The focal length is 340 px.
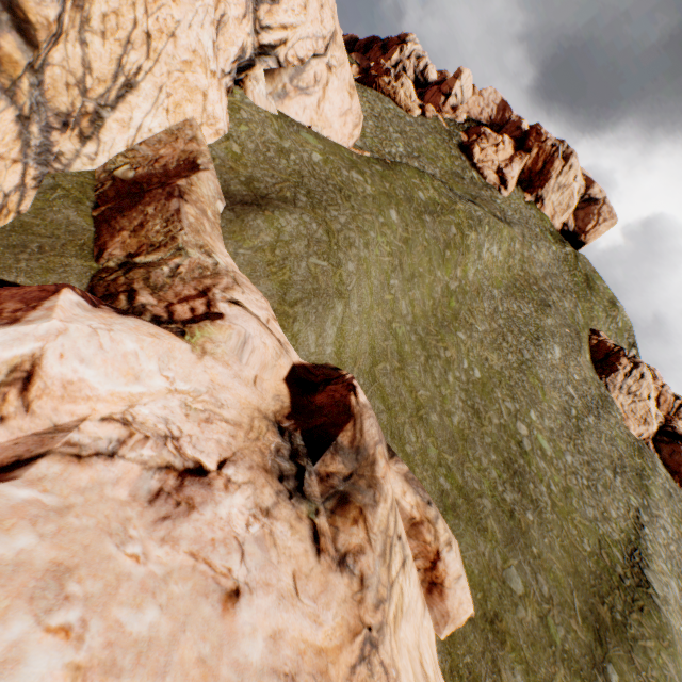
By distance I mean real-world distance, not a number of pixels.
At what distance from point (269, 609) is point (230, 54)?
24471mm

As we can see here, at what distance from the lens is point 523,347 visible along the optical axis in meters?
36.1

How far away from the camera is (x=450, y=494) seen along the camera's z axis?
18672mm

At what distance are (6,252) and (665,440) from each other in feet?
222

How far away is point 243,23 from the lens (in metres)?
18.3

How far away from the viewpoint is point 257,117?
21.4 m

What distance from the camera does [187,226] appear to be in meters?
13.0

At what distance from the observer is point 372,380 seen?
63.2 feet

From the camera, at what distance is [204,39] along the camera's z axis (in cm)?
1550

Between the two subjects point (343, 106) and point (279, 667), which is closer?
point (279, 667)

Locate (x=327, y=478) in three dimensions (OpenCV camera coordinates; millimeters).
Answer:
(-434, 4496, 11109)

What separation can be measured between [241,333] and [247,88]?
1851 cm

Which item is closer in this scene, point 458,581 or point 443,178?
point 458,581

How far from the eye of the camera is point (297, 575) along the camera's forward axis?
8.41 meters

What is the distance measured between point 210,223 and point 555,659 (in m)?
25.0

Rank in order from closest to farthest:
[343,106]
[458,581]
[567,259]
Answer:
[458,581], [343,106], [567,259]

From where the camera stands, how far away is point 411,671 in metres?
9.39

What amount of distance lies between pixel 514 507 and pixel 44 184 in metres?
28.5

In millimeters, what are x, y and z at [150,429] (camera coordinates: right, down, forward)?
(-4397, 2057, 7883)

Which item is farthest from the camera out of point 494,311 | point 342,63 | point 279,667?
point 494,311

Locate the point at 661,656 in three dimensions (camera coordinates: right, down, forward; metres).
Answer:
(18.37, 18.13, 19.56)

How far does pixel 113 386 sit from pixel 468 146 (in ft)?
228
